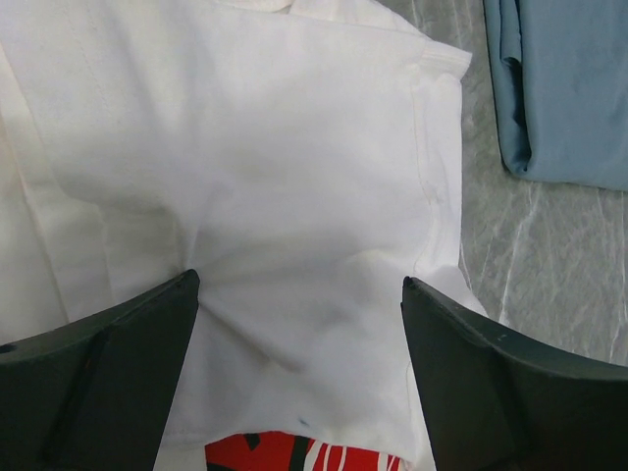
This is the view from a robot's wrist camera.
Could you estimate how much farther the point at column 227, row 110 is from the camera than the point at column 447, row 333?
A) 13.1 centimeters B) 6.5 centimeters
B) 6.5 centimeters
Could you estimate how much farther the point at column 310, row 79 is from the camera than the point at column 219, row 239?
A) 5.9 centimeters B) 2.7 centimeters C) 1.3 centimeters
B) 2.7 centimeters
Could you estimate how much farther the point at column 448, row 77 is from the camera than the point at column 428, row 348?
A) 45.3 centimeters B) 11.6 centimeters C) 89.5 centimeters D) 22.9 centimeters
B) 11.6 centimeters
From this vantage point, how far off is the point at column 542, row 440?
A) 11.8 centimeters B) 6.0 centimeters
B) 6.0 centimeters
